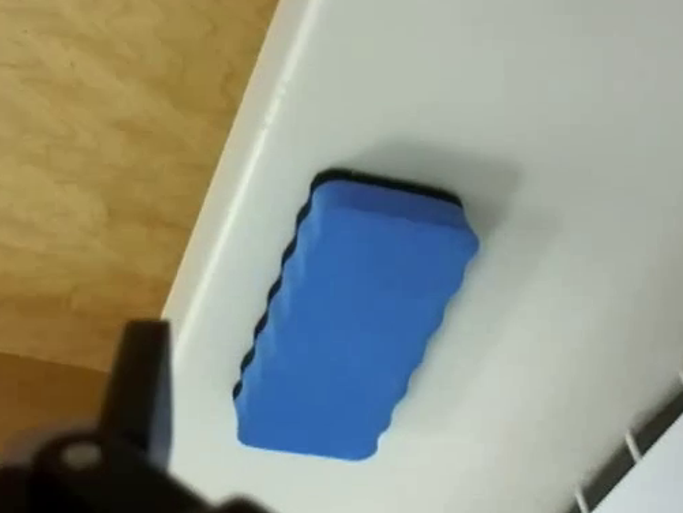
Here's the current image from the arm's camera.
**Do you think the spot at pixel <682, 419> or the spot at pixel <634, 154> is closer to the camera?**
The spot at pixel <634, 154>

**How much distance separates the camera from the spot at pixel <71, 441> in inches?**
4.5 in

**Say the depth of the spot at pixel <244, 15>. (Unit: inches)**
18.2 in

